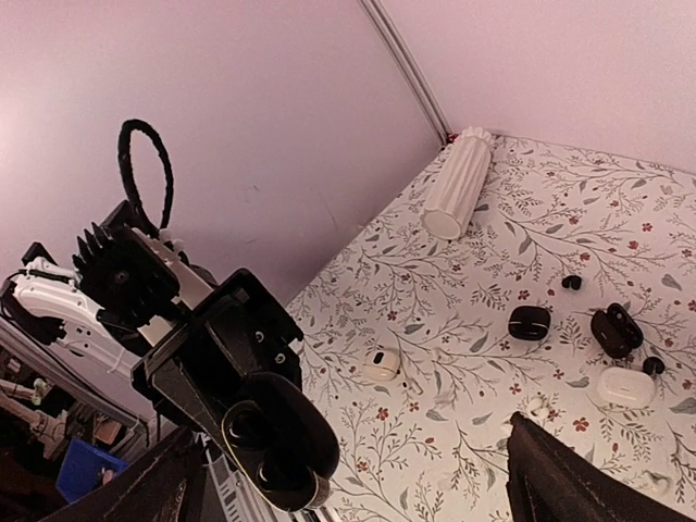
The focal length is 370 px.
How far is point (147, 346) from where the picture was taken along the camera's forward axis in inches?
11.22

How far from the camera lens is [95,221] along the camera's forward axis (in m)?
0.563

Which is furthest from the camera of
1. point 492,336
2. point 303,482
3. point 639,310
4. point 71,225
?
point 71,225

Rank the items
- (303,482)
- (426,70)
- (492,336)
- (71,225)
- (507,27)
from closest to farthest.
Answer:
(303,482)
(492,336)
(507,27)
(71,225)
(426,70)

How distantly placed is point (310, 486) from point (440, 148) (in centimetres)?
90.3

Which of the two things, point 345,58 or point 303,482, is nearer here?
point 303,482

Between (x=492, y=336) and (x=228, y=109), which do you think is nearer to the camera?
(x=492, y=336)

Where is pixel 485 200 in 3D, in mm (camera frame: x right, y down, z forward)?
(245, -104, 630)

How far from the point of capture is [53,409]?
0.970 metres

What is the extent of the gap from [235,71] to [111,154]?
0.275 metres

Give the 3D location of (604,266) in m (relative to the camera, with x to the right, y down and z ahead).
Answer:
(0.340, 0.011, 0.415)

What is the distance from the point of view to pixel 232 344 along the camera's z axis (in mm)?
174

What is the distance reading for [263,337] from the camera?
19.5 cm

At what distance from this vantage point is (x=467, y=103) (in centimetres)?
74.5

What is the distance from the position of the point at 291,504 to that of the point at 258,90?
690 millimetres

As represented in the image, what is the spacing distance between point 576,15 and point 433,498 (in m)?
0.665

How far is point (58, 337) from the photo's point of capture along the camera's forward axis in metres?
0.381

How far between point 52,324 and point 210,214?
0.374m

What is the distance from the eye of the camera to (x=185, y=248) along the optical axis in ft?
2.216

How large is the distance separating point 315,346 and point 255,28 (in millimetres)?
602

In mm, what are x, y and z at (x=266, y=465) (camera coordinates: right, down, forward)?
(-29, 74, 116)

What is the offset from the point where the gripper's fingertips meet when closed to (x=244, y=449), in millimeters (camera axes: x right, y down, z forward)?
(-41, 20, 30)

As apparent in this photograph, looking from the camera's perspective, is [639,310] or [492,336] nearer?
[639,310]

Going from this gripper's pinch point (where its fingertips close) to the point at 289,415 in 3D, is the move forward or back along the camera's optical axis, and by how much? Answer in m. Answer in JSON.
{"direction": "forward", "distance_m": 0.029}

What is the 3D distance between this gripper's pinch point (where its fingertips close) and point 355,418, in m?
0.429

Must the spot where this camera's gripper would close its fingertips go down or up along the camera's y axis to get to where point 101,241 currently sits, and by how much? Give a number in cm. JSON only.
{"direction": "up", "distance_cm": 5.9}

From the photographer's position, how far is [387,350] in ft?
1.765
